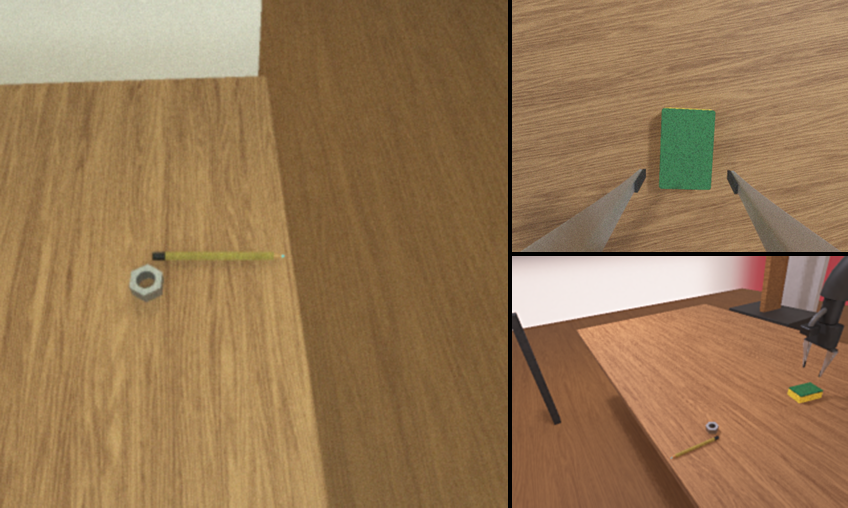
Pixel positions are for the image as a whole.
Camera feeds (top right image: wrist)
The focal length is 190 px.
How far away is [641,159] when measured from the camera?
0.778 ft

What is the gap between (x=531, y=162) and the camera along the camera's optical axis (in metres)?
0.239

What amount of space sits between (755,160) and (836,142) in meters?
0.109

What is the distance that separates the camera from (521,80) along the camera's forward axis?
0.226 m

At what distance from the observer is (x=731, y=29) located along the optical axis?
0.704 ft

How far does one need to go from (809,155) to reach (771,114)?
7.5cm

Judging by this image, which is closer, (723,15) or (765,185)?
(723,15)

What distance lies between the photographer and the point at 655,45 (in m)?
0.218

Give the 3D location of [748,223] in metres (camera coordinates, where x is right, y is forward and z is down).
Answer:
(0.092, 0.247, 0.128)

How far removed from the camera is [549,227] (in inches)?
9.85

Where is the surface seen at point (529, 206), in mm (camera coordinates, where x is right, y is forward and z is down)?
(-185, 247, 99)

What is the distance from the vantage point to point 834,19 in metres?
0.211

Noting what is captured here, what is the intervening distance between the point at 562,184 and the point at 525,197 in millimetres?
48

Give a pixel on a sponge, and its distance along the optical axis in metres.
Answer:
(686, 148), 0.203 metres

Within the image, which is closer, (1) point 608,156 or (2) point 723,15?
(2) point 723,15

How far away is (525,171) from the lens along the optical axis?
0.790ft

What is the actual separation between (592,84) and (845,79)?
12.36 inches
